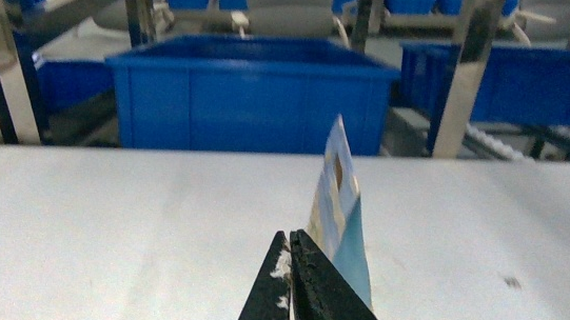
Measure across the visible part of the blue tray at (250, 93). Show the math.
Real size ≈ 43.7 cm
Endpoints: (116, 89), (388, 99)
Size in pixels = √((388 - 116)² + (99 - 89)²) = 272 px
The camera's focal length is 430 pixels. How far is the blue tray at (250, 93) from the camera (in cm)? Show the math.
Distance from the camera = focal length × real size / size in pixels = 430 × 43.7 / 272 = 69.1 cm
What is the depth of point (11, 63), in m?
0.59
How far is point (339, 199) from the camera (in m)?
0.35
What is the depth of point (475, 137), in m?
0.94
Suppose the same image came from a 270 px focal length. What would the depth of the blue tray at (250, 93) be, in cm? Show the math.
Distance from the camera = focal length × real size / size in pixels = 270 × 43.7 / 272 = 43.4 cm
